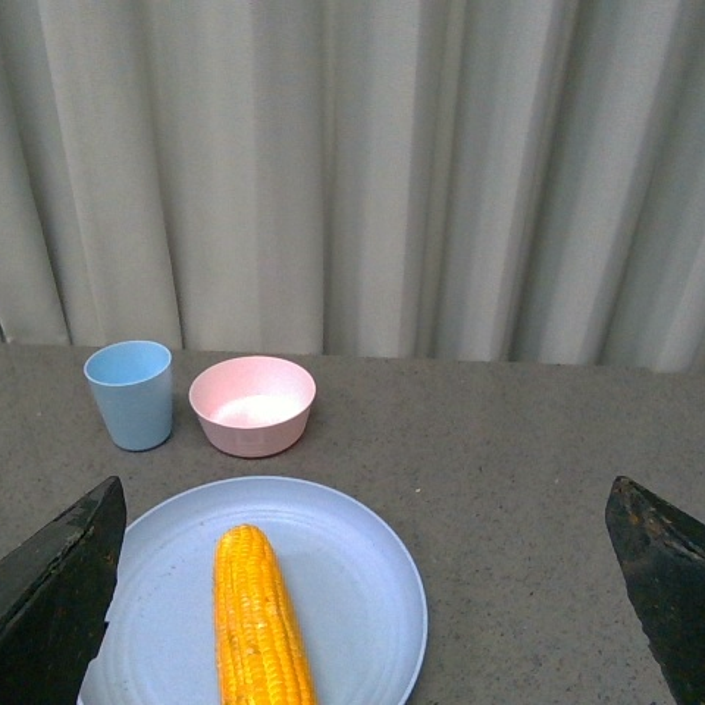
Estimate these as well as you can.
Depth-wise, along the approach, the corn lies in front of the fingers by 12.1 centimetres.
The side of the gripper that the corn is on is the left.
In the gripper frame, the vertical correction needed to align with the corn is 23.1 centimetres down.
